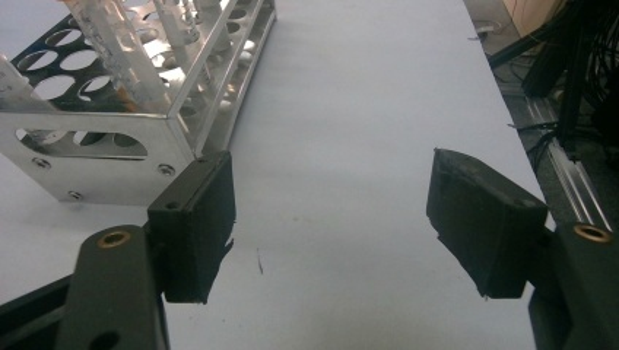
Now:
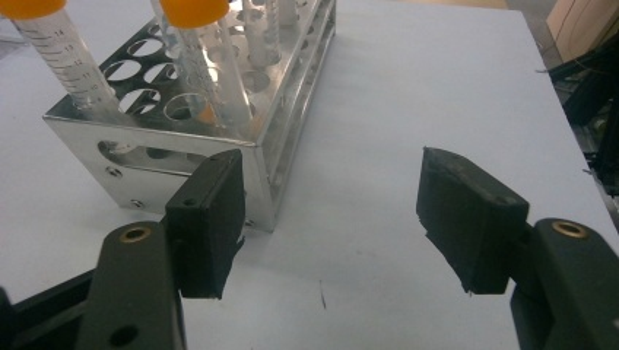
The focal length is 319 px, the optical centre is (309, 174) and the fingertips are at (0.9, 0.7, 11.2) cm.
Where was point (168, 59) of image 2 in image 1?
[86, 46]
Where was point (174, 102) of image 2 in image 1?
[89, 85]
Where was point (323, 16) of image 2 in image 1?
[256, 1]
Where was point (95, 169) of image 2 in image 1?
[22, 162]
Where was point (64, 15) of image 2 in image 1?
out of view
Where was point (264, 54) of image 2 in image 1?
[182, 34]
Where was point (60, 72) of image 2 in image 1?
out of view
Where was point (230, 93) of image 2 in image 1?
[136, 68]
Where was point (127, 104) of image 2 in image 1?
[42, 90]
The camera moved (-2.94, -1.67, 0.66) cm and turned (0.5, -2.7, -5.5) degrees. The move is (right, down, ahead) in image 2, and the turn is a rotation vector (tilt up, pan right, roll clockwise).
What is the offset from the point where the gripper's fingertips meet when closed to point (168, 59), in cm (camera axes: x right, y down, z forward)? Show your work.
In image 1: (86, 46)
Lens distortion: small
With the camera's turn undone = (86, 46) rotated by (-0.5, 2.7, 5.5) degrees = (121, 34)
Disparity in x = 121 - 168 = -47 px
Pixels from centre = 121 - 309 = -188 px
Depth = (focal length × move right - pixels from centre × move ahead) / disparity = (319 × (-2.94) - (-188) × 0.66) / (-47) = (-937.86 - (-124.08)) / (-47) = -813.78 / (-47) = 17.3 cm
Right of the camera = (x - centre x) × depth / focal length = (168 - 309) × 17.3 / 319 = -7.6 cm
Down from the camera = (y - centre y) × depth / focal length = (59 - 174) × 17.3 / 319 = -6.2 cm
Offset = (right, down, depth) - fingertips = (-7.6, -6.2, 17.3) - (0.9, 0.7, 11.2) = (-8.5, -6.9, 6.1) cm
Would the fingertips close on that exact spot? no
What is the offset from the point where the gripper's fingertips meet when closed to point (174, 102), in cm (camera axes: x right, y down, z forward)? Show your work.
In image 1: (89, 85)
Lens distortion: small
With the camera's turn undone = (89, 85) rotated by (-0.5, 2.7, 5.5) degrees = (120, 71)
Disparity in x = 120 - 174 = -54 px
Pixels from centre = 120 - 309 = -189 px
Depth = (focal length × move right - pixels from centre × move ahead) / disparity = (319 × (-2.94) - (-189) × 0.66) / (-54) = (-937.86 - (-124.74)) / (-54) = -813.12 / (-54) = 15.1 cm
Right of the camera = (x - centre x) × depth / focal length = (174 - 309) × 15.1 / 319 = -6.4 cm
Down from the camera = (y - centre y) × depth / focal length = (102 - 174) × 15.1 / 319 = -3.4 cm
Offset = (right, down, depth) - fingertips = (-6.4, -3.4, 15.1) - (0.9, 0.7, 11.2) = (-7.3, -4.1, 3.9) cm
Would the fingertips close on that exact spot? no
